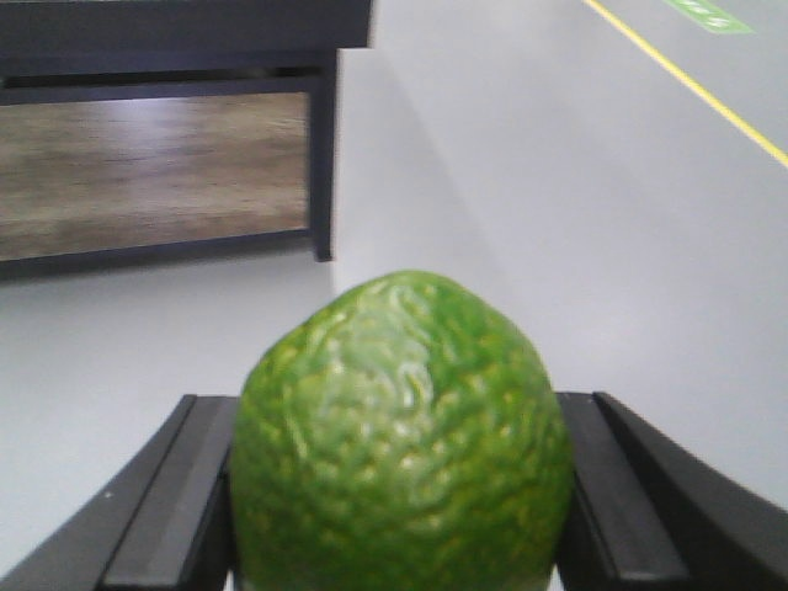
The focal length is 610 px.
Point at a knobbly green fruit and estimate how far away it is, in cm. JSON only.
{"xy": [400, 461], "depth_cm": 8.5}
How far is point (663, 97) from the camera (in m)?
2.609
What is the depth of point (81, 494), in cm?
112.7
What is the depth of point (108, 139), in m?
1.266
